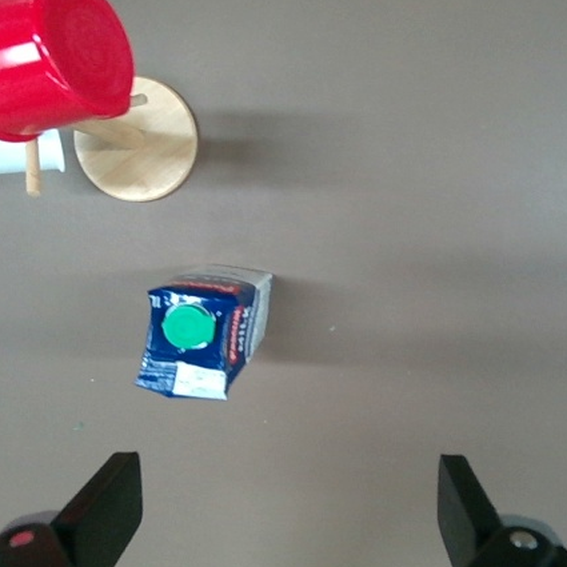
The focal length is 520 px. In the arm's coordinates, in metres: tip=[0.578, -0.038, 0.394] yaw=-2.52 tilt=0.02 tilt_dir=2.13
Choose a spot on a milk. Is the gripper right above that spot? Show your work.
Milk: pixel (204, 334)
Going straight down, the gripper lands at: (313, 308)
Offset right in the picture ≈ -0.071 m
Offset up in the picture ≈ 0.012 m (as if seen from straight overhead; perspective puts the point's pixel below the landing spot)
Picture right, in the arm's axes = (cos(yaw), sin(yaw)) = (cos(-2.52), sin(-2.52)) = (-0.813, -0.582)
Picture up, in the arm's axes = (-sin(yaw), cos(yaw)) = (0.582, -0.813)
Move = offset right * picture right + offset up * picture up = -0.071 * (-0.813, -0.582) + 0.012 * (0.582, -0.813) = (0.065, 0.032) m
New position = tip + move = (0.578, -0.038) + (0.065, 0.032) = (0.643, -0.006) m
Length of the move = sqrt(0.065^2 + 0.032^2) = 0.072 m
Lined up (within 0.02 m)? 0.072 >= 0.02, so no
